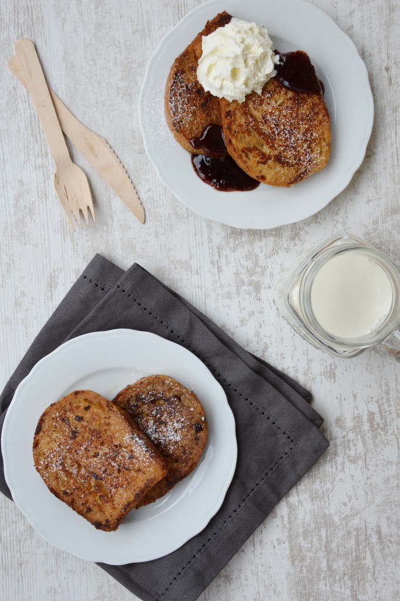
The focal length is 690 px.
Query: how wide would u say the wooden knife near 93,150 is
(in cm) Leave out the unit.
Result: 2.1
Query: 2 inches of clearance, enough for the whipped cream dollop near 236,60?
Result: no
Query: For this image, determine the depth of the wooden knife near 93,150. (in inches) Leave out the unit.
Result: 21.9
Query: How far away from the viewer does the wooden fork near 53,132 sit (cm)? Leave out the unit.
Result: 55.5
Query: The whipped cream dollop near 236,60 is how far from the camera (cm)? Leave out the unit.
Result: 50.0
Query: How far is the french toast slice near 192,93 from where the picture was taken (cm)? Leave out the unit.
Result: 52.8
